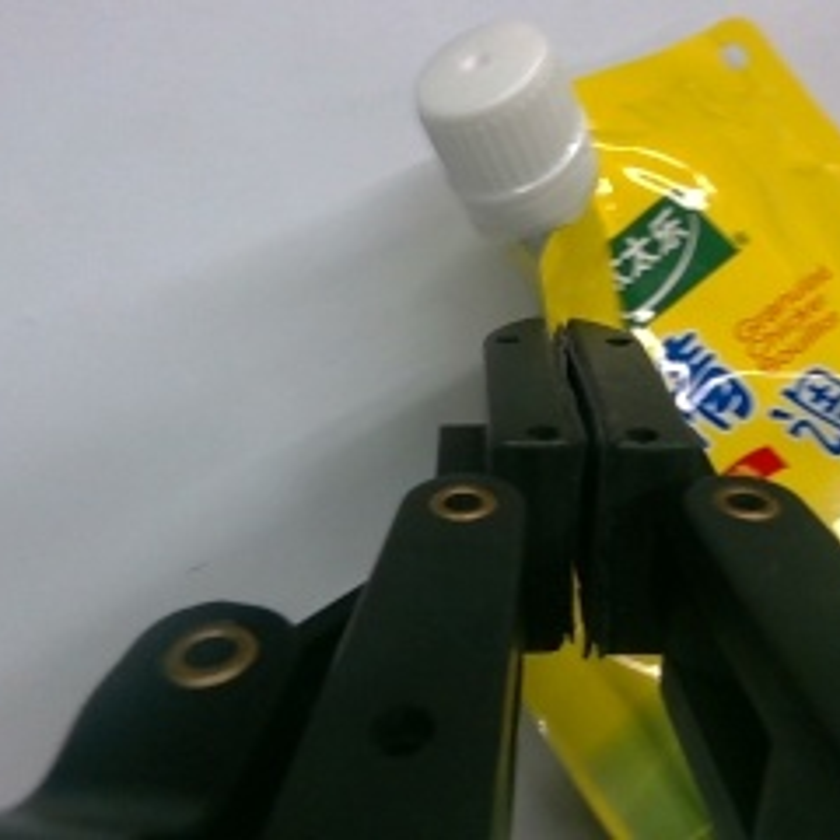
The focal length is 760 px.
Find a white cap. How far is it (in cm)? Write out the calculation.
Location: (495, 96)
Edge pixels: (441, 163), (574, 101)
Apparent size = √((574 - 441)² + (163 - 101)²) = 147 px
Actual size ≈ 2.0 cm
Depth = focal length · actual size / apparent size = 760 · 2.0 / 147 = 10.3 cm
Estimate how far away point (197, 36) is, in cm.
16.9
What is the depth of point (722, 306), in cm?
14.5
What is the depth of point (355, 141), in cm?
16.4
